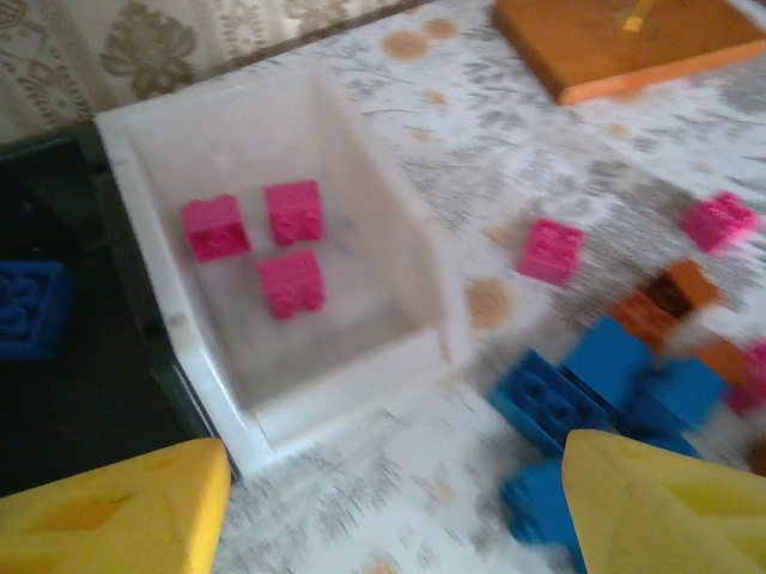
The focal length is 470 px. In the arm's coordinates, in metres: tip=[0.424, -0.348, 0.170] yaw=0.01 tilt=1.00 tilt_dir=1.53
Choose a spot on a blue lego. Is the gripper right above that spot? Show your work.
Blue lego: at (36, 287)
Where the gripper would land: (373, 522)
Offset right in the picture ≈ -0.177 m
Offset up in the picture ≈ 0.108 m
Picture right, in the arm's axes = (cos(yaw), sin(yaw)) = (cos(0.01), sin(0.01)) = (1.000, 0.010)
Picture up, in the arm's axes = (-sin(yaw), cos(yaw)) = (-0.010, 1.000)
Move = offset right × picture right + offset up × picture up = -0.177 × (1.000, 0.010) + 0.108 × (-0.010, 1.000) = (-0.178, 0.106) m
Goal = tip + move = (0.424, -0.348) + (-0.178, 0.106) = (0.246, -0.242) m
Distance to move = √((-0.178)² + 0.106²) = 0.207 m
Lined up (within 0.02 m)? 0.207 ≥ 0.02, so no
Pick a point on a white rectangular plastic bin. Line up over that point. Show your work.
White rectangular plastic bin: at (275, 383)
Where the gripper would land: (373, 522)
Offset right in the picture ≈ -0.051 m
Offset up in the picture ≈ 0.066 m
Picture right, in the arm's axes = (cos(yaw), sin(yaw)) = (cos(0.01), sin(0.01)) = (1.000, 0.010)
Picture up, in the arm's axes = (-sin(yaw), cos(yaw)) = (-0.010, 1.000)
Move = offset right × picture right + offset up × picture up = -0.051 × (1.000, 0.010) + 0.066 × (-0.010, 1.000) = (-0.052, 0.065) m
Goal = tip + move = (0.424, -0.348) + (-0.052, 0.065) = (0.372, -0.283) m
Distance to move = √((-0.052)² + 0.065²) = 0.083 m
Lined up already (within 0.02 m)? 0.083 ≥ 0.02, so no
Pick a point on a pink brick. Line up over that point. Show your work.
Pink brick: at (213, 227)
Where the gripper would land: (373, 522)
Offset right in the picture ≈ -0.089 m
Offset up in the picture ≈ 0.141 m
Picture right, in the arm's axes = (cos(yaw), sin(yaw)) = (cos(0.01), sin(0.01)) = (1.000, 0.010)
Picture up, in the arm's axes = (-sin(yaw), cos(yaw)) = (-0.010, 1.000)
Move = offset right × picture right + offset up × picture up = -0.089 × (1.000, 0.010) + 0.141 × (-0.010, 1.000) = (-0.090, 0.140) m
Goal = tip + move = (0.424, -0.348) + (-0.090, 0.140) = (0.334, -0.208) m
Distance to move = √((-0.090)² + 0.140²) = 0.166 m
Lined up already (within 0.02 m)? 0.166 ≥ 0.02, so no
